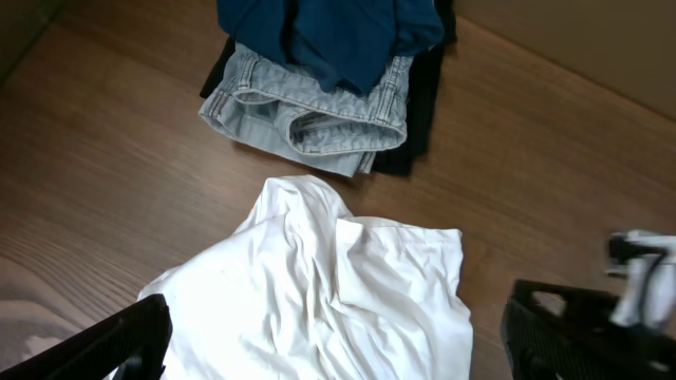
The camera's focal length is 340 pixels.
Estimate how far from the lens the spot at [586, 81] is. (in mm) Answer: 475
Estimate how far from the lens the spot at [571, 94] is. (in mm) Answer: 470
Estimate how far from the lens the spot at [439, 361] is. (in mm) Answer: 382
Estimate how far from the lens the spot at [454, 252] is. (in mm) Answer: 417
